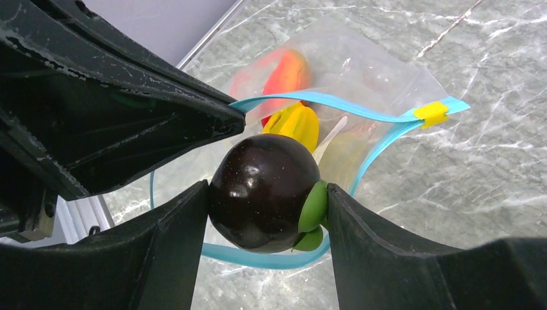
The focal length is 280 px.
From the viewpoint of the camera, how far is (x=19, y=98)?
0.285 feet

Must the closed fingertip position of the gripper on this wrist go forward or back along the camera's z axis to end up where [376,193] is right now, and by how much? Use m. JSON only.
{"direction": "forward", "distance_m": 0.163}

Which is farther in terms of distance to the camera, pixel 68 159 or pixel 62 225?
pixel 62 225

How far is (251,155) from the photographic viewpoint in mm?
134

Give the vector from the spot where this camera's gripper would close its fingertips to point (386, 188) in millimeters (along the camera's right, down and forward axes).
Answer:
(125, 20, 160)

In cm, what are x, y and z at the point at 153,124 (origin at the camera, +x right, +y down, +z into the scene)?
(-5.5, -1.3, 12.4)

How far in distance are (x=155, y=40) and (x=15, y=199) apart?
445mm

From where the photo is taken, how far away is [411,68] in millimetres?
333

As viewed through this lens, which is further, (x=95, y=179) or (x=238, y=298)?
(x=238, y=298)

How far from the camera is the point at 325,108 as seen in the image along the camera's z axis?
0.36 meters

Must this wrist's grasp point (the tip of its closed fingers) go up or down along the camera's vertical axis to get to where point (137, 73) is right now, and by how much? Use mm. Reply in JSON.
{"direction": "up", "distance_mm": 49}

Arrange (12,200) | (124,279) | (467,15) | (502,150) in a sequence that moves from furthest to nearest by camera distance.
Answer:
(467,15) > (502,150) > (12,200) > (124,279)

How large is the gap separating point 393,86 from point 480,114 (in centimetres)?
9.4

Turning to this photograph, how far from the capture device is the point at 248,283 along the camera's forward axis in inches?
13.37

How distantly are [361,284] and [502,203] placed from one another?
263 millimetres

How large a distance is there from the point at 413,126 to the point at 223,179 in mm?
102

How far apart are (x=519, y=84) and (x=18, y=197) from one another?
0.40m

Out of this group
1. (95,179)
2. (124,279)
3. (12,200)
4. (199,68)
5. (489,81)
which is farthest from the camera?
(199,68)

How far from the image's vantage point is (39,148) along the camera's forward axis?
0.10 m

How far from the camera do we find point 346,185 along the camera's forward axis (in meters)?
0.32

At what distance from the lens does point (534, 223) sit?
0.25 meters

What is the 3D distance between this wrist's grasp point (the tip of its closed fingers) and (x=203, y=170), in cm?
27.9

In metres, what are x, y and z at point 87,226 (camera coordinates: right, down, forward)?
(-0.323, 0.122, 0.468)

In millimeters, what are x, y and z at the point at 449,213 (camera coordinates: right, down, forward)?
(173, 60, 280)

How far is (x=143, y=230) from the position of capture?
0.08m

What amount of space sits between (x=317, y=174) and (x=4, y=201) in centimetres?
12.7

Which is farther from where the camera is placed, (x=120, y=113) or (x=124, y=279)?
(x=120, y=113)
